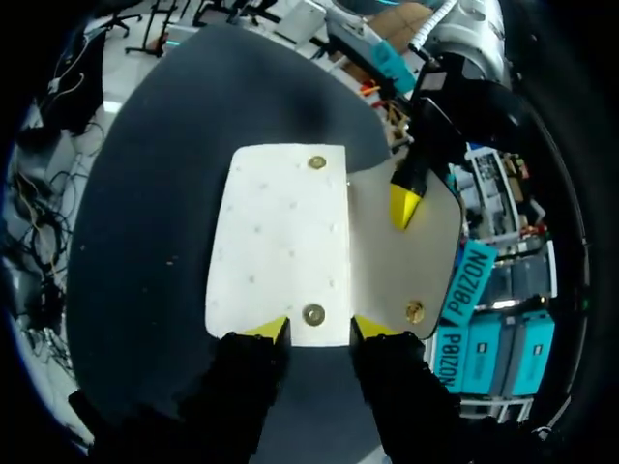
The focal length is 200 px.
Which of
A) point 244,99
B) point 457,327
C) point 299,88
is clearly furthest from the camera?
point 457,327

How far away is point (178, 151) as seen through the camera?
0.205 meters

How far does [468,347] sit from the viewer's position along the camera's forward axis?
0.635 meters

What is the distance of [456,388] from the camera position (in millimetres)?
607

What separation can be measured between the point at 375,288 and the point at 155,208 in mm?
263

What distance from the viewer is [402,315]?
0.530 ft

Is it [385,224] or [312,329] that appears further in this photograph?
[385,224]

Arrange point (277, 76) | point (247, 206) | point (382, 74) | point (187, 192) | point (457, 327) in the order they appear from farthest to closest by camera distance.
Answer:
point (382, 74)
point (457, 327)
point (277, 76)
point (187, 192)
point (247, 206)

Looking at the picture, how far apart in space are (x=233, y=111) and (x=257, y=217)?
0.745 feet

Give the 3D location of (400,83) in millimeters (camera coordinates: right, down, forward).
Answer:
(540, -1056, 1006)

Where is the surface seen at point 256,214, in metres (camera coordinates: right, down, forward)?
(-0.059, -0.024, 0.182)

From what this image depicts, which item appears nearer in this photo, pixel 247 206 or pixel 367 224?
pixel 247 206

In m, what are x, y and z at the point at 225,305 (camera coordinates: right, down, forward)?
(-0.081, 0.056, 0.156)

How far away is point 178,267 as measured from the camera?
195 millimetres

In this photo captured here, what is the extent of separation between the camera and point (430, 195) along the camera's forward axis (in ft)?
0.526

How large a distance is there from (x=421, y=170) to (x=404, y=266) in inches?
3.42

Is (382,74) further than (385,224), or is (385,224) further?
(382,74)

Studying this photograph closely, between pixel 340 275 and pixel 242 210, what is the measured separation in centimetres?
10.9

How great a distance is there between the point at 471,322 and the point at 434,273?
33.44 inches

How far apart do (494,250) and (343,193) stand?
791 millimetres

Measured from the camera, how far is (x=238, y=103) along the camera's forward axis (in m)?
0.276

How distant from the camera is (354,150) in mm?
483

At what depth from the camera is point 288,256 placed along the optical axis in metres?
0.170
